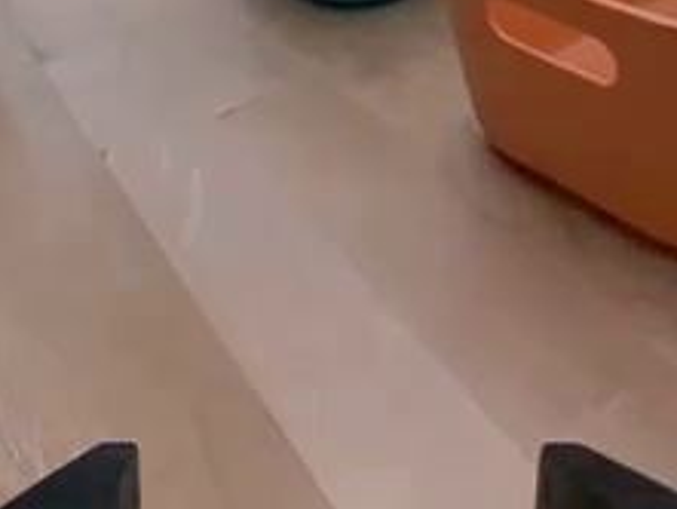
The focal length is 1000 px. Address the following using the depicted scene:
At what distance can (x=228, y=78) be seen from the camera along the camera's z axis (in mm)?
407

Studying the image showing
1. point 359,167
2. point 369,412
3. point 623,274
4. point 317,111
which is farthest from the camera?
point 317,111

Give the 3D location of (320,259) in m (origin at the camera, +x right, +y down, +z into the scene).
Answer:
(-0.007, 0.002, 0.311)

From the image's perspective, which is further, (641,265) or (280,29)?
(280,29)

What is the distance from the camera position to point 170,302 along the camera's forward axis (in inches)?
12.09

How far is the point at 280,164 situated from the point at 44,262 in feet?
0.293

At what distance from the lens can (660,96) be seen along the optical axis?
24.9cm

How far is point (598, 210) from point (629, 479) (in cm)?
22.1

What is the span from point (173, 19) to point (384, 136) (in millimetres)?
151

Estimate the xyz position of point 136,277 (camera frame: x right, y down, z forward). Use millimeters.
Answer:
(-66, 8, 319)

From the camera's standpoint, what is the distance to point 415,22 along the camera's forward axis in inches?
16.38

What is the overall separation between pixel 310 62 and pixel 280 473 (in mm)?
203

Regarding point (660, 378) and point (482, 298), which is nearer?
point (660, 378)

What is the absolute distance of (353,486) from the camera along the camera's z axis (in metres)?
0.244

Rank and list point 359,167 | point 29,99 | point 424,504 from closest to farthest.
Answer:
1. point 424,504
2. point 359,167
3. point 29,99

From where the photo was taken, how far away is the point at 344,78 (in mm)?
392

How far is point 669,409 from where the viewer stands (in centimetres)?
24.9

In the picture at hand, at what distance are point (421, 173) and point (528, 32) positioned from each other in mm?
59

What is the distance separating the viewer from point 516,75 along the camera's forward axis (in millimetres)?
294

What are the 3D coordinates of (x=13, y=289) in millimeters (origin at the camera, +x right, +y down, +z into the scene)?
(-109, 12, 323)

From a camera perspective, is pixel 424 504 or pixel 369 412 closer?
pixel 424 504

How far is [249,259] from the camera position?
31.7cm

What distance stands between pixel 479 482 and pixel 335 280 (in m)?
0.086
